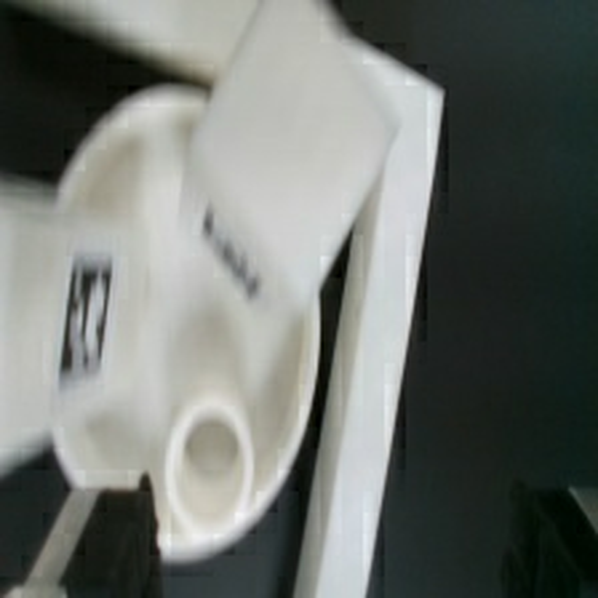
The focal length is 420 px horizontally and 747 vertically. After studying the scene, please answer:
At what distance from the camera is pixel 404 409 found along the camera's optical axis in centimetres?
20.3

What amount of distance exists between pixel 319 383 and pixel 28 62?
140 millimetres

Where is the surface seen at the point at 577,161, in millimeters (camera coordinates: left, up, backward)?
(-139, 38, -214)

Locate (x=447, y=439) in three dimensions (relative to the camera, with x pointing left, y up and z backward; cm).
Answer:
(-7.1, -4.0, -20.8)

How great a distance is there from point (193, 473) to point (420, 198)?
11.2 cm

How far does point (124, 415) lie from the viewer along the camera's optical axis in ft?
0.56

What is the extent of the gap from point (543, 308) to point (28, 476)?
0.790ft

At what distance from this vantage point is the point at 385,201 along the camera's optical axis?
6.51 inches

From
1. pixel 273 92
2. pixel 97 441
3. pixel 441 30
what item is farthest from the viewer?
pixel 441 30

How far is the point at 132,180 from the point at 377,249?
99mm

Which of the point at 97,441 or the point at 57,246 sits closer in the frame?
the point at 57,246

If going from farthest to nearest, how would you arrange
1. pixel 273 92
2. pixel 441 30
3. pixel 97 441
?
pixel 441 30, pixel 97 441, pixel 273 92

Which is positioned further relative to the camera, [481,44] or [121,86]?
[481,44]

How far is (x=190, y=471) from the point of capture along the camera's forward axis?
0.570ft

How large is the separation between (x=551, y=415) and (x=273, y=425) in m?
0.15

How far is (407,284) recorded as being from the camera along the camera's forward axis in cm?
16.8

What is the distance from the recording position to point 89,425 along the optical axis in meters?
0.16

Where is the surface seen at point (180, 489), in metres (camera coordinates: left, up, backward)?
(0.046, -0.042, -0.159)

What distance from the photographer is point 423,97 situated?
16.7cm

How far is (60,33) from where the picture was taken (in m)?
0.17

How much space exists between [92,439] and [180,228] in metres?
0.06

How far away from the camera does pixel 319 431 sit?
0.20 m

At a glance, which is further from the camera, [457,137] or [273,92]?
[457,137]
